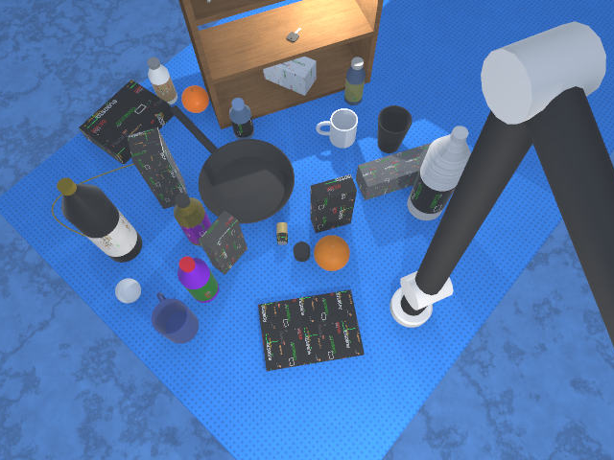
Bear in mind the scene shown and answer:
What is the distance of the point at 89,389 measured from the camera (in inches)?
66.38

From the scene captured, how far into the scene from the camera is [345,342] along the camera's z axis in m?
1.061

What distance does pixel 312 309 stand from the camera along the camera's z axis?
1.091 metres

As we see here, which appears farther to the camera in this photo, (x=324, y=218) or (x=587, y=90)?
(x=324, y=218)

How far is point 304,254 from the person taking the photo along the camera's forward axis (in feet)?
3.683

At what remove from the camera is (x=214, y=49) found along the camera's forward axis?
1164 mm

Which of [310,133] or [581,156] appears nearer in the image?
[581,156]

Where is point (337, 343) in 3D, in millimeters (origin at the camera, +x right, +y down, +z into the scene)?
(67, 251, 1060)

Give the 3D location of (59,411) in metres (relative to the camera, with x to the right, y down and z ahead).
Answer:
(-0.864, 0.636, 1.658)

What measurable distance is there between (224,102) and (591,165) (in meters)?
1.059

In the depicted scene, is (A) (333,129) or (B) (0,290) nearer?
(A) (333,129)

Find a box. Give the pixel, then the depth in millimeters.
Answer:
(126, 120), 1257 millimeters

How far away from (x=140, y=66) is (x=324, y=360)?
5.966 ft

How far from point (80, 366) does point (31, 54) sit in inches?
61.52

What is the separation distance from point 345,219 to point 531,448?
1.090m

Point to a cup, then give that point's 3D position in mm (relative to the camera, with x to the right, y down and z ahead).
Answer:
(392, 124), at (222, -274, 1246)

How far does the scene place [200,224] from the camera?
1070 mm

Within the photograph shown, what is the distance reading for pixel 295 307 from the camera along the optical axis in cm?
109.4

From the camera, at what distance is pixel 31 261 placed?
1880 millimetres
